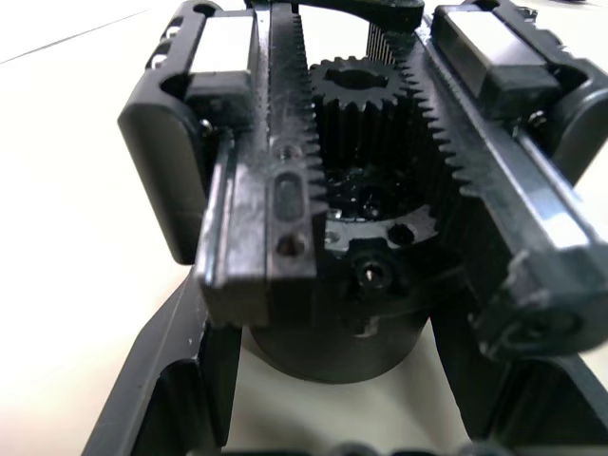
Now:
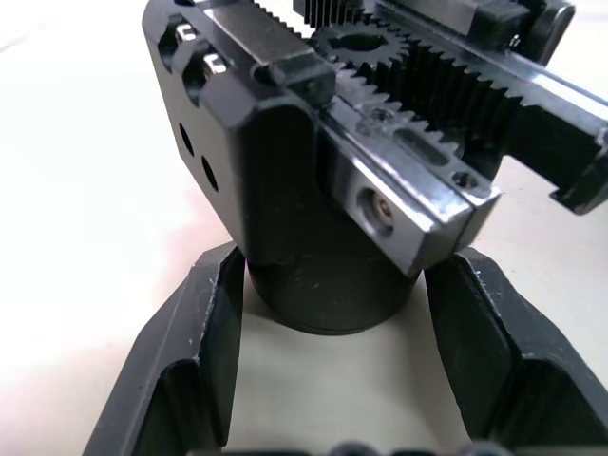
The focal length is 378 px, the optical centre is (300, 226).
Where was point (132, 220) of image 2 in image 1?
[140, 198]
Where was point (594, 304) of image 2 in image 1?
hidden
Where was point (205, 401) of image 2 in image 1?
on the gripper
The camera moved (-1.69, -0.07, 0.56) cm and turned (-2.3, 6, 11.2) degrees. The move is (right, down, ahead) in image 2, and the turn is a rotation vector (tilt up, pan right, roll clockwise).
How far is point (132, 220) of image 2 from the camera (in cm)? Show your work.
Same point in image 1: (140, 198)
Lens distortion: small
Corrected for the turn = (140, 198) rotated by (2.3, -6, -11.2) degrees = (87, 218)
Parallax in x = 87 − 132 = -45 px
Pixels from centre = 87 − 300 = -213 px
Depth = (focal length × move right − pixels from centre × move ahead) / parallax = (378 × (-1.69) − (-213) × 0.56) / (-45) = (-638.82 − (-119.28)) / (-45) = -519.54 / (-45) = 11.5 cm
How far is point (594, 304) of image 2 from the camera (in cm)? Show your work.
Same point in image 1: hidden, so can't triangulate
Depth by eye ≈ 9.7 cm
